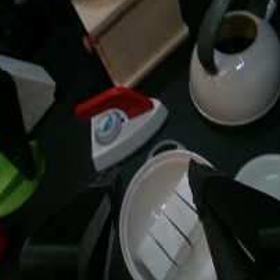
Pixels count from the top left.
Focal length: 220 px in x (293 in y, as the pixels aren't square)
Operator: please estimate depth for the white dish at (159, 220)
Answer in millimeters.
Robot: Approximately 238 millimeters.
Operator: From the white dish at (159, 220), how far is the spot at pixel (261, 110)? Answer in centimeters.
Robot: Approximately 16.8 centimeters.
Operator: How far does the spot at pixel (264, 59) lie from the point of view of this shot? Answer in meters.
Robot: Approximately 0.263 meters.
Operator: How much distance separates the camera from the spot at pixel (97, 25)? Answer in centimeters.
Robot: Approximately 28.8 centimeters.
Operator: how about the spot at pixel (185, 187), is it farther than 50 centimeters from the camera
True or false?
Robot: False.
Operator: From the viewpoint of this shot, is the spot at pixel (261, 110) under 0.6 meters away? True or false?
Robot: True.
